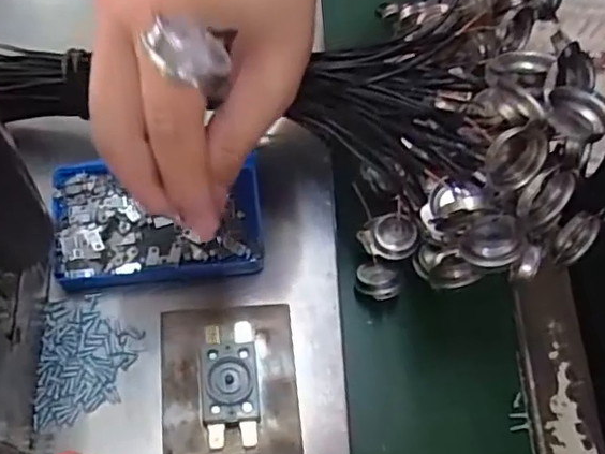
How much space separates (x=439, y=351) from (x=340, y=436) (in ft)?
0.276

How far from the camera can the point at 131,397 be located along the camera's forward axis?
0.321 meters

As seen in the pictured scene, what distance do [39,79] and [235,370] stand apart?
19.0 cm

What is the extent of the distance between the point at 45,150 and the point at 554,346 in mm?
330

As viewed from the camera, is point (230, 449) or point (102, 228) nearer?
point (230, 449)

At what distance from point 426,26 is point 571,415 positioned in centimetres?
23.6

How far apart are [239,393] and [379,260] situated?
0.399 ft

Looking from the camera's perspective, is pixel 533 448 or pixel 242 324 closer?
pixel 242 324

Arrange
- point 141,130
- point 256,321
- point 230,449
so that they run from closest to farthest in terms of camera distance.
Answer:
point 141,130
point 230,449
point 256,321

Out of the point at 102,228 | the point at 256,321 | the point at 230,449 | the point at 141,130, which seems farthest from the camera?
the point at 102,228

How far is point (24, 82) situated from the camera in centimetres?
35.1

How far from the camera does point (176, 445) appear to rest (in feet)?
0.943

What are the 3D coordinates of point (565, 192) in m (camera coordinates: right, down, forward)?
(0.108, -0.013, 0.279)

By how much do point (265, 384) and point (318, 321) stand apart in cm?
5.7

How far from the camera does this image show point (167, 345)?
12.18 inches

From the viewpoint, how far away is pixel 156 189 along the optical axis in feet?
0.812

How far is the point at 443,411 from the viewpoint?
358 mm

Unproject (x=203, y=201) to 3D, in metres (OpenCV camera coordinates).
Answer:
(-0.037, -0.009, 0.239)

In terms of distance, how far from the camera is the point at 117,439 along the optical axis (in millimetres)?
311

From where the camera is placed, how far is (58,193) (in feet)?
1.178

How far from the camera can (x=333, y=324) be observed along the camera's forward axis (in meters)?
0.348

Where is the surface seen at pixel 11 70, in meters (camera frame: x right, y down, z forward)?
(-0.156, -0.084, 0.348)
